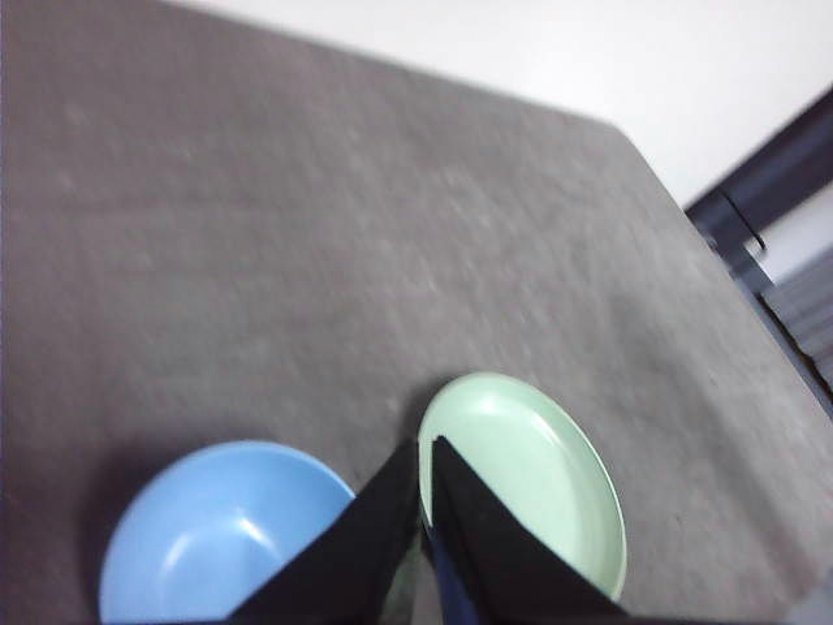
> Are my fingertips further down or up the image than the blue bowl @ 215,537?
The fingertips are further up in the image.
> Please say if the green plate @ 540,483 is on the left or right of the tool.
For the green plate @ 540,483, it's right.
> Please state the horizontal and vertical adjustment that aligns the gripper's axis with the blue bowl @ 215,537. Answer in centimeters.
You'd move 12.0 centimeters left and 16.5 centimeters down.
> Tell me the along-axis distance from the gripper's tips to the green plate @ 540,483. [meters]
Looks like 0.300 meters.
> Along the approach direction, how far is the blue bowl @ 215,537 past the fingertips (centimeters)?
16.6 centimeters more.
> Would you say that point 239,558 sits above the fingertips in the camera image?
No.
